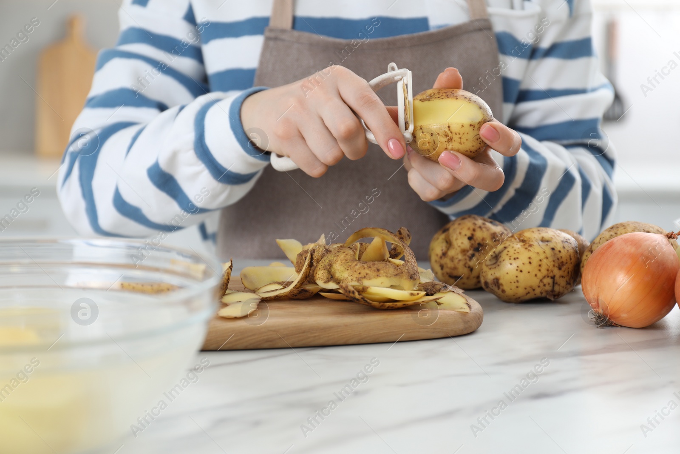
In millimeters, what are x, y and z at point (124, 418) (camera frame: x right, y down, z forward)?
(-106, 94, 278)

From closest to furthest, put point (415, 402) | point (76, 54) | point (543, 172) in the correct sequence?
point (415, 402), point (543, 172), point (76, 54)

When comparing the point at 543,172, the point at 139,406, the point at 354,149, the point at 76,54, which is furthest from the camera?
the point at 76,54

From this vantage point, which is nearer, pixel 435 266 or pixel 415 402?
pixel 415 402

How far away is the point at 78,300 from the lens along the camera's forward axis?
14.9 inches

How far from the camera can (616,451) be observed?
1.06ft

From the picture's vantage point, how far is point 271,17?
99 cm

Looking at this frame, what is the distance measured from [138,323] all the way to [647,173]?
237 cm

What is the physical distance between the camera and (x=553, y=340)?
52cm

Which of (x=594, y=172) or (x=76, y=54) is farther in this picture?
(x=76, y=54)

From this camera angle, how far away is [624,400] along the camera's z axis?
39 cm

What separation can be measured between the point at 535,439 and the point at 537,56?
0.90 meters

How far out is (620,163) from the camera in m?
2.49

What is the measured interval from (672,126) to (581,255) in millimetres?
2192

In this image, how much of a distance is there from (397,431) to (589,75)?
3.10 ft

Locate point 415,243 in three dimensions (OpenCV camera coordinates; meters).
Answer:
(0.14, 0.03, 1.05)

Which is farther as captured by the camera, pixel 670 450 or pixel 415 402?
pixel 415 402

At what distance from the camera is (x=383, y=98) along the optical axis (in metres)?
0.98

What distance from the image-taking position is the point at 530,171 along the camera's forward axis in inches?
36.8

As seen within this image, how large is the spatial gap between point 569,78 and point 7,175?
164 centimetres

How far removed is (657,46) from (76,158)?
7.85 ft

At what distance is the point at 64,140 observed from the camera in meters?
2.19

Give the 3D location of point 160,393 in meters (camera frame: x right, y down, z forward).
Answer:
(-0.09, 0.08, 0.29)
